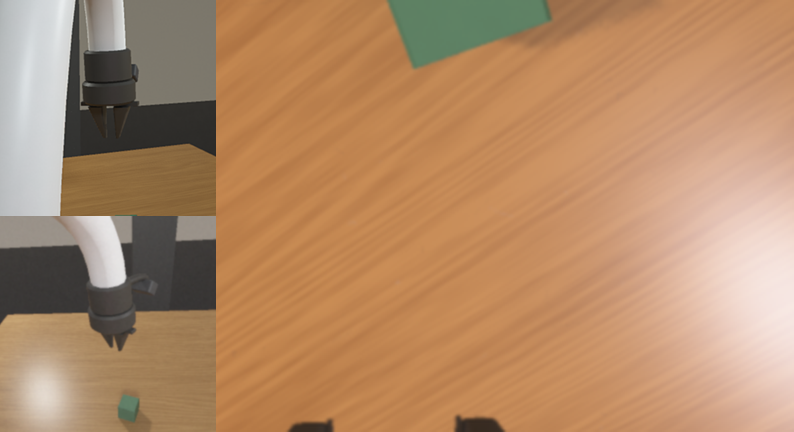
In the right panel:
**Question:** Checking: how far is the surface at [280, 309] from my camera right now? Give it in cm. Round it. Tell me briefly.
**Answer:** Along the camera's viewing axis, the surface at [280, 309] is 31 cm out.

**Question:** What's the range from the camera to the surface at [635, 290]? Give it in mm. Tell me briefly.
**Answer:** The surface at [635, 290] is at a depth of 331 mm.

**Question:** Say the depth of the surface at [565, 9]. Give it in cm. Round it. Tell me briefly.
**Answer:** The camera is separated from the surface at [565, 9] by 26 cm.

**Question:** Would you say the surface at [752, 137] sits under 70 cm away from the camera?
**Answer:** yep

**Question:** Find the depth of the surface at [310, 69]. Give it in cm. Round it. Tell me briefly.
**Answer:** In this image, the depth of the surface at [310, 69] is roughly 26 cm.

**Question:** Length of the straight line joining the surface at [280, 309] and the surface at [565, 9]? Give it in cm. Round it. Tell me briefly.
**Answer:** From the surface at [280, 309] to the surface at [565, 9] it is 14 cm.

